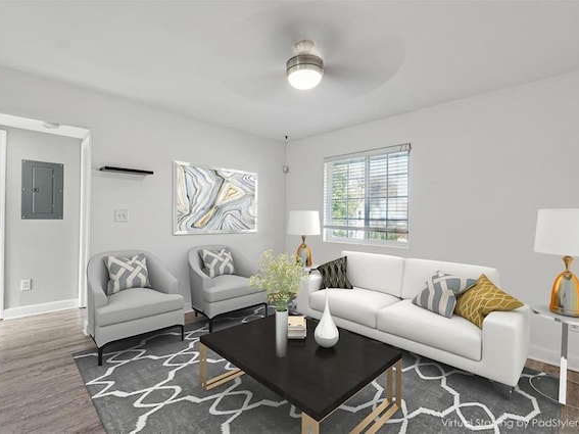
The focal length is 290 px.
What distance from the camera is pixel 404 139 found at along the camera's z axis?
12.1 feet

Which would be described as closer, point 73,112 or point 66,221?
point 73,112

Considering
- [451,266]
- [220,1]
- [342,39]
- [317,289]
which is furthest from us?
[317,289]

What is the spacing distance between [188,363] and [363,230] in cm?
272

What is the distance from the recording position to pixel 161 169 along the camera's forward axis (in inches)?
143

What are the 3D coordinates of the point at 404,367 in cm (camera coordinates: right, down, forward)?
(98, 128, 253)

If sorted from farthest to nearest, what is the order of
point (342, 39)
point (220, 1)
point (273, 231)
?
point (273, 231)
point (342, 39)
point (220, 1)

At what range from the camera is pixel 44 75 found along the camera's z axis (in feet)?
8.95

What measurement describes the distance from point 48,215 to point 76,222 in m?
0.31

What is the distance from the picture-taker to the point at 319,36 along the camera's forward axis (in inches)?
81.6

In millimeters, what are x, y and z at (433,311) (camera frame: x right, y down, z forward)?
(1244, 822, 2578)

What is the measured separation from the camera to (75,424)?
5.77 feet

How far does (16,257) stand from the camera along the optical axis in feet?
11.5

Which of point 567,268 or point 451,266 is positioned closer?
point 567,268

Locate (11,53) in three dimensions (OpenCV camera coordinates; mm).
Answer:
(-2292, -1347, 2370)

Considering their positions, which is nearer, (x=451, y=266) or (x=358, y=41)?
(x=358, y=41)

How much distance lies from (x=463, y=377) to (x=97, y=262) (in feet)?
11.4

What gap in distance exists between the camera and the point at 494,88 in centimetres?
296

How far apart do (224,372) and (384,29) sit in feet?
9.29

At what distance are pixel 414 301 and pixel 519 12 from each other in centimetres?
229

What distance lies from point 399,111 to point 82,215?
4.03 m

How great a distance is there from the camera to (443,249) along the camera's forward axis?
11.1ft

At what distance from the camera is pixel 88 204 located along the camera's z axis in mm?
3106
